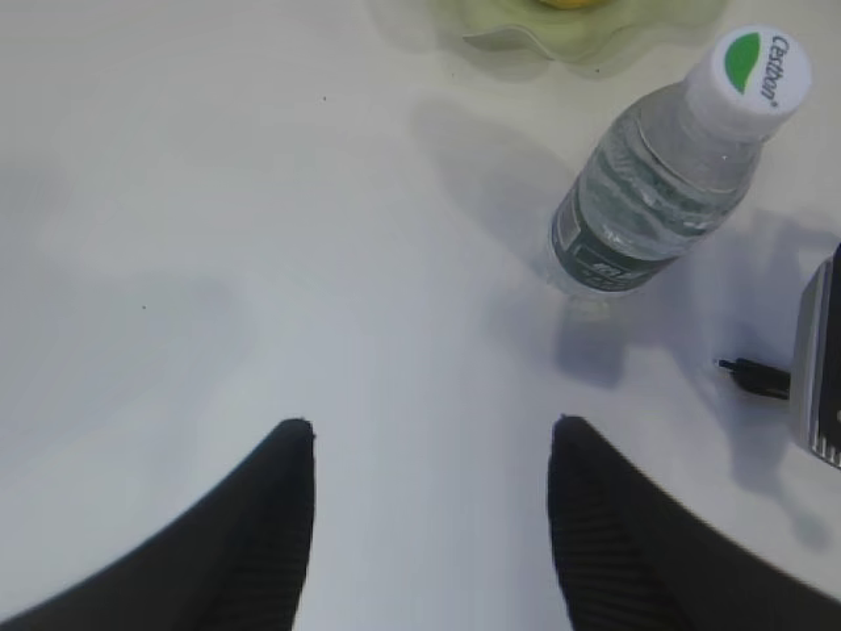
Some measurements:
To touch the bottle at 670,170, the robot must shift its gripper 8.4cm to the right, 3.2cm up and 12.8cm forward.
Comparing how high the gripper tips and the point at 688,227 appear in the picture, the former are lower.
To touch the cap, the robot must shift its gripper 9.3cm to the right, 6.2cm up and 9.9cm forward.
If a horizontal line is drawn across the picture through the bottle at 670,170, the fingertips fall below it.
